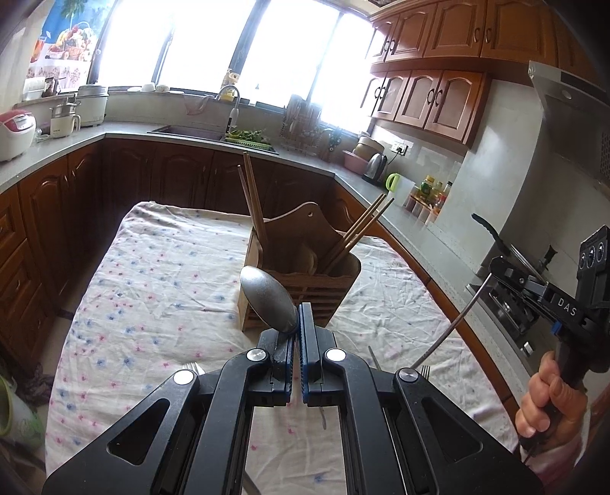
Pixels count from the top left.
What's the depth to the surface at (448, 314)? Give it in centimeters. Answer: Roughly 53.8 centimeters.
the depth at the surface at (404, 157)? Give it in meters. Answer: Roughly 1.510 meters.
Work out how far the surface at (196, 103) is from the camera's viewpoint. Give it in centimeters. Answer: Roughly 136.0 centimeters.
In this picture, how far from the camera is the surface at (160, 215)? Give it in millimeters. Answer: Roughly 490 millimeters.
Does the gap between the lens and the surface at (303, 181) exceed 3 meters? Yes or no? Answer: No.
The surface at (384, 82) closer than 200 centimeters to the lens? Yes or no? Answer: Yes.
